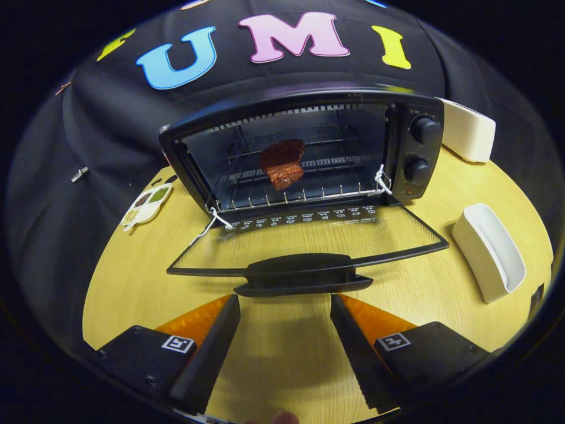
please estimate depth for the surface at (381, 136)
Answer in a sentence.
The surface at (381, 136) has a depth from the camera of 19.5 cm.
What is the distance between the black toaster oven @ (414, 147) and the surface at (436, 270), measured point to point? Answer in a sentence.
distance from the black toaster oven @ (414, 147) to the surface at (436, 270) is roughly 17.5 cm
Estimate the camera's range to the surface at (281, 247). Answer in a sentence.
The distance between the lens and the surface at (281, 247) is 25.1 cm.
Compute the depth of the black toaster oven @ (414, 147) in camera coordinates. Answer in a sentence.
Looking through the camera, the black toaster oven @ (414, 147) is about 18.1 cm away.
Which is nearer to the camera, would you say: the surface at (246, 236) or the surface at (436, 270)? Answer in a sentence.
Between the surface at (246, 236) and the surface at (436, 270), the one closer to the camera is the surface at (436, 270).
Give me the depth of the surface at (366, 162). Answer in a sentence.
From the look of it, the surface at (366, 162) is 27.9 cm from the camera.
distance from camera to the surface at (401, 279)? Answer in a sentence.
The z-distance from the camera to the surface at (401, 279) is 17.9 cm.
